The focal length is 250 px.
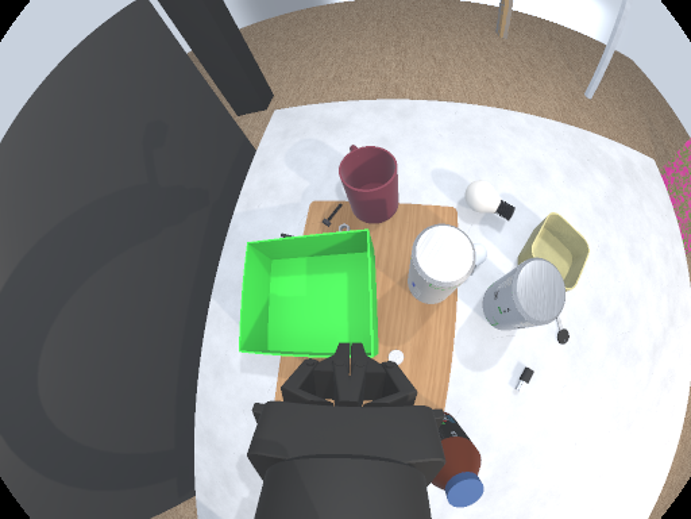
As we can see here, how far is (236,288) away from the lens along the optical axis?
1.333 ft

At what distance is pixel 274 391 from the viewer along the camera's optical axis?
33.9 cm

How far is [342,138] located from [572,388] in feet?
1.991

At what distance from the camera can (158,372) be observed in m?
0.409

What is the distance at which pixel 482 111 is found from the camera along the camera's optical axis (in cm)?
42.6

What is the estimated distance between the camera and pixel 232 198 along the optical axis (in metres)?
0.651

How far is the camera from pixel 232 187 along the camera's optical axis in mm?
645

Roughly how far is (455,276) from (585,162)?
0.481 metres

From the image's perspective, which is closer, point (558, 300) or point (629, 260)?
point (558, 300)

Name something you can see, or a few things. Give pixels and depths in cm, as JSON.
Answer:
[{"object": "bulb", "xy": [481, 254], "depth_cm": 31.4}, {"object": "coin", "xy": [396, 356], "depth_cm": 32.2}, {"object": "mug", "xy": [370, 175], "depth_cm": 39.0}, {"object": "can", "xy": [440, 262], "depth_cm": 23.1}, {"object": "bin", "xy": [309, 295], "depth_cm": 37.3}, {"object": "bottle", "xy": [459, 465], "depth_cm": 14.8}]

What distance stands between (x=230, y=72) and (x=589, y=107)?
2909mm

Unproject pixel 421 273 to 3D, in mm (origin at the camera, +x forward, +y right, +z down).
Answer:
(234, 73, 13)

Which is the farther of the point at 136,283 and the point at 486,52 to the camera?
the point at 486,52

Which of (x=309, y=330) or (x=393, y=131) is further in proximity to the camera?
(x=393, y=131)

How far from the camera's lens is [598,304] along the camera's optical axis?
0.268 metres

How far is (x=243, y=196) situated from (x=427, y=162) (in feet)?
1.163

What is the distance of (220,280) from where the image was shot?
1.373 feet

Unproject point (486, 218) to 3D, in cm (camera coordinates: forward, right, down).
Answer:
(35.7, 22.4, -6.5)
